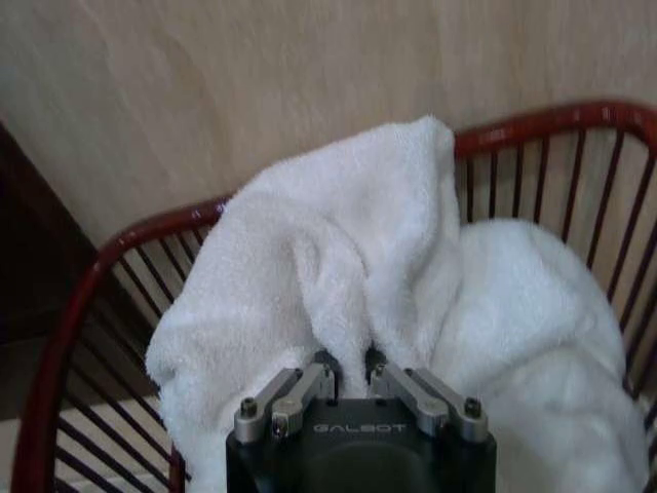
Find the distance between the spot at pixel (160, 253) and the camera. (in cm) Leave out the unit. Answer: 27.7
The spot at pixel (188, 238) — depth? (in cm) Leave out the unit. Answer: 26.7
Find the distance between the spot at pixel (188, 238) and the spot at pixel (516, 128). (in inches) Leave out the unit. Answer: 9.8
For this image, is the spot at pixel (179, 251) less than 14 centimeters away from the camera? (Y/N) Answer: N
